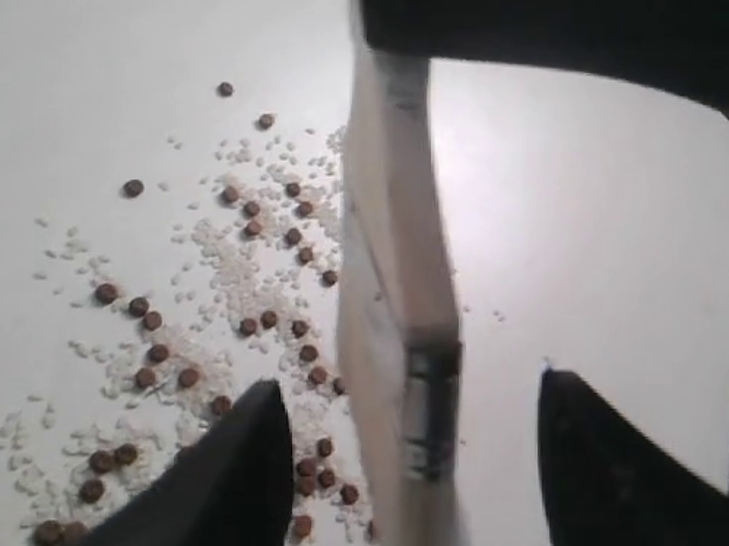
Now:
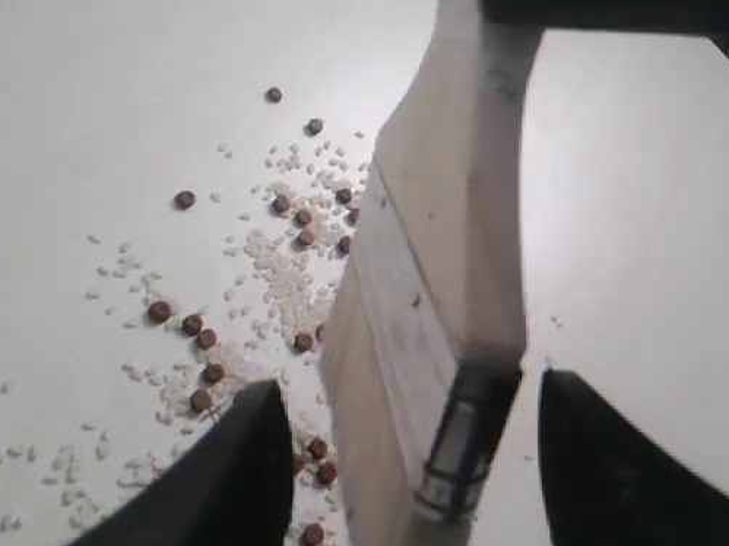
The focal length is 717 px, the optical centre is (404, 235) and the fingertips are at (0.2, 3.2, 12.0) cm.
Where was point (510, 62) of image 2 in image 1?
[406, 82]
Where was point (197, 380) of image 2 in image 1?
[143, 359]
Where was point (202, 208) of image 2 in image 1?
[150, 196]
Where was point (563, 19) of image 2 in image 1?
[442, 51]
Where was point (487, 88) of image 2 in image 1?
[389, 106]
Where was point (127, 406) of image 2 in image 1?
[73, 380]
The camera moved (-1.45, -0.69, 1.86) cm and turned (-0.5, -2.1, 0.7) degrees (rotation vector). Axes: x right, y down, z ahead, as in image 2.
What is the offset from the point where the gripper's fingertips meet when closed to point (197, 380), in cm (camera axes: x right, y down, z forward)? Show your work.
Match in image 1: (143, 359)
Lens distortion: small
Without the rotation = (143, 359) rotated by (0.5, 2.1, -0.7) degrees = (174, 354)
Parallax in y = 354 - 380 = -26 px
Pixels from centre = 354 - 235 = 119 px
Depth = (focal length × move down - pixels from centre × move ahead) / parallax = (717 × (-0.69) - 119 × 1.86) / (-26) = (-494.73 - 221.34) / (-26) = -716.07 / (-26) = 27.5 cm
Right of the camera = (x - centre x) × depth / focal length = (197 - 404) × 27.5 / 717 = -7.9 cm
Down from the camera = (y - centre y) × depth / focal length = (380 - 235) × 27.5 / 717 = 5.6 cm
From the fingertips = (right, down, depth) - fingertips = (-7.9, 5.6, 27.5) - (0.2, 3.2, 12.0) = (-8.1, 2.4, 15.5) cm
Would closing now pinch that exact spot? no
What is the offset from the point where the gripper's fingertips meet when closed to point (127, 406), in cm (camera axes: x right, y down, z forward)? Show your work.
Match in image 1: (73, 380)
Lens distortion: small
Without the rotation = (73, 380) rotated by (0.5, 2.1, -0.7) degrees = (107, 375)
Parallax in y = 375 - 406 = -31 px
Pixels from centre = 375 - 235 = 140 px
Depth = (focal length × move down - pixels from centre × move ahead) / parallax = (717 × (-0.69) - 140 × 1.86) / (-31) = (-494.73 - 260.4) / (-31) = -755.13 / (-31) = 24.4 cm
Right of the camera = (x - centre x) × depth / focal length = (127 - 404) × 24.4 / 717 = -9.4 cm
Down from the camera = (y - centre y) × depth / focal length = (406 - 235) × 24.4 / 717 = 5.8 cm
From the fingertips = (right, down, depth) - fingertips = (-9.4, 5.8, 24.4) - (0.2, 3.2, 12.0) = (-9.6, 2.6, 12.4) cm
Would closing now pinch that exact spot? no
